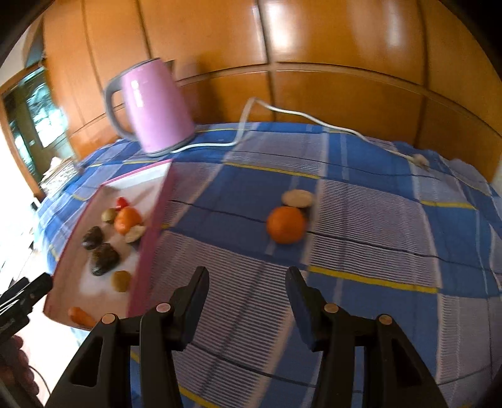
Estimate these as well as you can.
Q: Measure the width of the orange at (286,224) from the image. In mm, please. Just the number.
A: 42
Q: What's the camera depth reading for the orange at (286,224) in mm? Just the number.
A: 188
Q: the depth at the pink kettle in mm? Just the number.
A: 372
